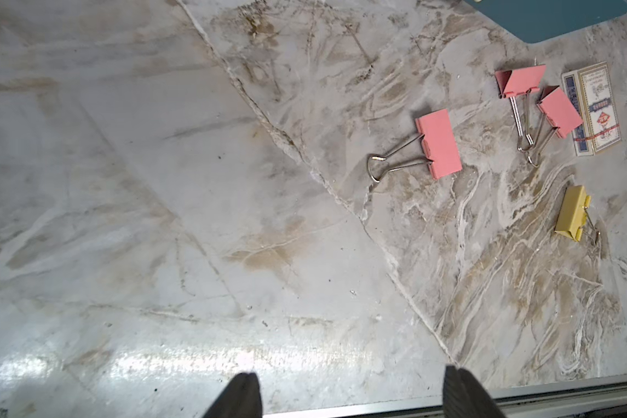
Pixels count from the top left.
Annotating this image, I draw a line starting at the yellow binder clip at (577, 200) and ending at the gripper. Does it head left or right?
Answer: left
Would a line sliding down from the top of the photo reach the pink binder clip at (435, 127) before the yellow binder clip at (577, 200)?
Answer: yes
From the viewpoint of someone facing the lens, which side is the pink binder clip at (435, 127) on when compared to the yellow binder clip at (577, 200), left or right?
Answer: right
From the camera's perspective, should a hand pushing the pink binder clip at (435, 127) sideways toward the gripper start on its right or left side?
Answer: right
